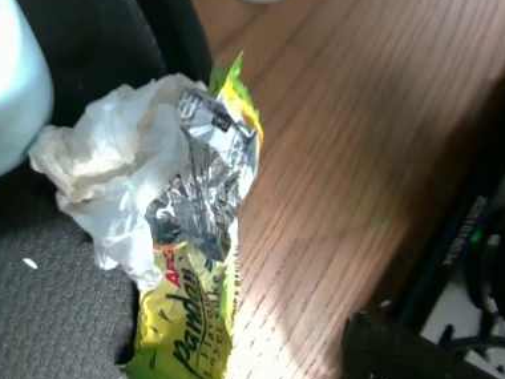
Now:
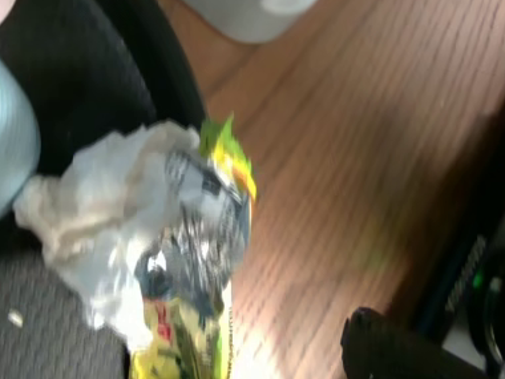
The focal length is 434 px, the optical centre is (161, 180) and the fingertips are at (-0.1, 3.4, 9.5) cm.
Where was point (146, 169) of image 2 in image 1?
[157, 118]
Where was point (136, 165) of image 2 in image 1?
[146, 114]
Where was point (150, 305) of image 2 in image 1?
[159, 250]
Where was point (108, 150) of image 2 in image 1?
[119, 100]
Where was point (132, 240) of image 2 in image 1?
[142, 185]
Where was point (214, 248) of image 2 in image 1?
[222, 188]
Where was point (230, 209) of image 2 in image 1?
[239, 144]
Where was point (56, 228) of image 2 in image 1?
[70, 173]
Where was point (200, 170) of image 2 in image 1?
[210, 107]
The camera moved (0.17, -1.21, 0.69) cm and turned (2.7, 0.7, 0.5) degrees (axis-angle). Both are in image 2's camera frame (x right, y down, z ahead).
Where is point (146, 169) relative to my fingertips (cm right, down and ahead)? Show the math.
Match in image 1: (157, 118)
Lens distortion: small
Corrected for the turn = (157, 118) rotated by (-2.7, -0.7, -0.5) degrees = (151, 139)
Disparity in y = 139 - 169 = -30 px
Pixels from centre = 139 - 180 = -41 px
Depth = (focal length * move down - pixels from centre * move ahead) / disparity = (434 * (-1.21) - (-41) * 0.69) / (-30) = (-525.14 - (-28.29)) / (-30) = -496.85 / (-30) = 16.6 cm
Right of the camera = (x - centre x) * depth / focal length = (146 - 161) * 16.6 / 434 = -0.6 cm
Down from the camera = (y - centre y) * depth / focal length = (169 - 180) * 16.6 / 434 = -0.4 cm
From the fingertips = (right, down, depth) - fingertips = (-0.6, -0.4, 16.6) - (-0.1, 3.4, 9.5) = (-0.5, -3.8, 7.1) cm
Between the fingers? no
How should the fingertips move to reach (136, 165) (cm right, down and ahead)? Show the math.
Match in image 1: (146, 114)
Lens distortion: small
Corrected for the turn = (146, 114) rotated by (-2.7, -0.7, -0.5) degrees = (140, 135)
Disparity in y = 135 - 165 = -30 px
Pixels from centre = 135 - 180 = -45 px
Depth = (focal length * move down - pixels from centre * move ahead) / disparity = (434 * (-1.21) - (-45) * 0.69) / (-30) = (-525.14 - (-31.05)) / (-30) = -494.09 / (-30) = 16.5 cm
Right of the camera = (x - centre x) * depth / focal length = (136 - 161) * 16.5 / 434 = -1.0 cm
Down from the camera = (y - centre y) * depth / focal length = (165 - 180) * 16.5 / 434 = -0.6 cm
From the fingertips = (right, down, depth) - fingertips = (-1.0, -0.6, 16.5) - (-0.1, 3.4, 9.5) = (-0.9, -4.0, 7.0) cm
Between the fingers? no
